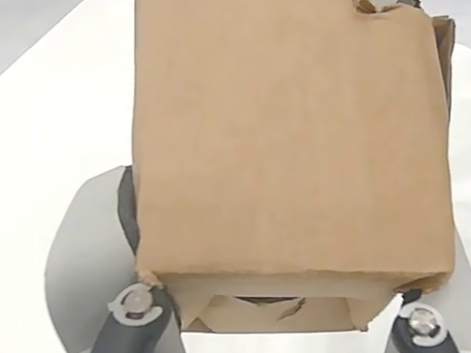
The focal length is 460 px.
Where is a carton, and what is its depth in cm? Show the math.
Position in the image: (288, 130)
Edges: (132, 155), (448, 155)
Size in the image = 448 − 132 = 316 px
Real size ≈ 7.1 cm
Distance from the camera = focal length × real size / size in the image = 460 × 7.1 / 316 = 10.3 cm
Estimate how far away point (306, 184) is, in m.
0.10
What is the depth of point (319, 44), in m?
0.11
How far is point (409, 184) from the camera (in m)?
0.10
